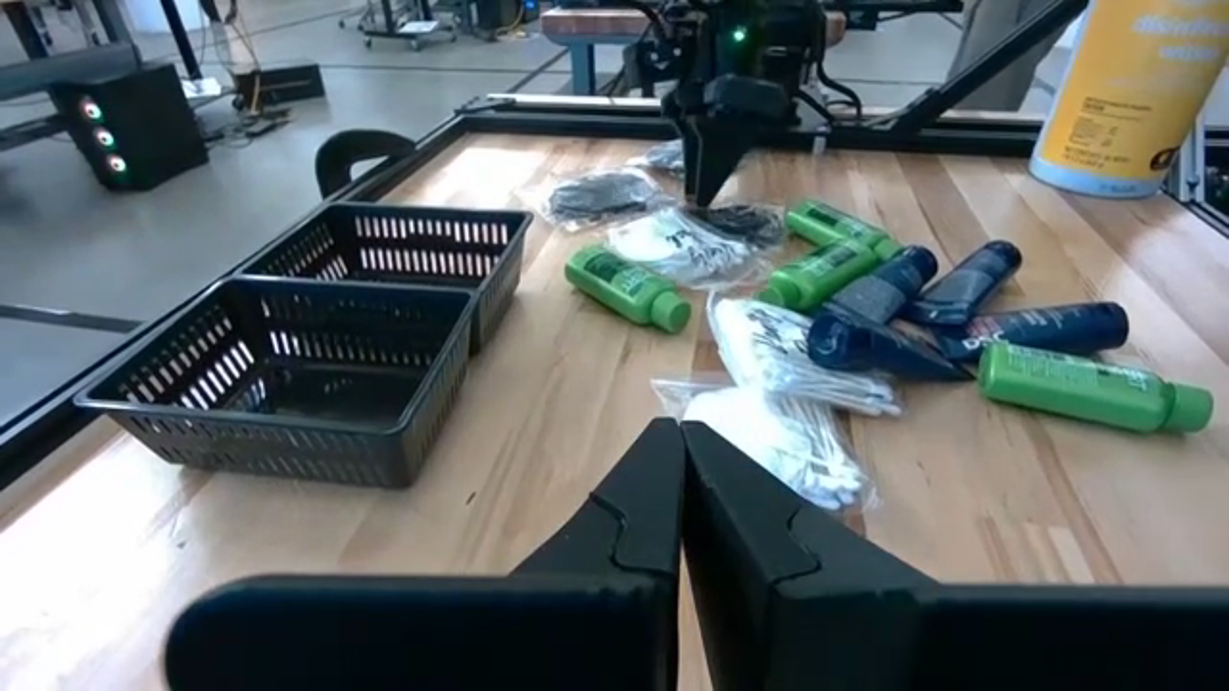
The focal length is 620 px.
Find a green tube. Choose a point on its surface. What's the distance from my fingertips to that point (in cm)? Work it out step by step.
Where the fingertips would meet: at (676, 458), depth ≈ 11.0 cm
Green tube: at (1120, 396), depth ≈ 31.9 cm
Forward = object depth - fingertip depth = 31.9 - 11.0 = 20.9 cm
Right of the fingertips ≈ 25.1 cm
Down from the fingertips ≈ 0.5 cm
Total distance = sqrt(forward^2 + right^2 + down^2) = sqrt(20.9^2 + 25.1^2 + 0.5^2) = 32.7 cm
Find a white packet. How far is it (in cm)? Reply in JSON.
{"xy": [778, 425], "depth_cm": 30.4}
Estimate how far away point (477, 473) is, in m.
0.312
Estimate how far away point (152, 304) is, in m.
2.342
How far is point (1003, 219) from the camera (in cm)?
54.7
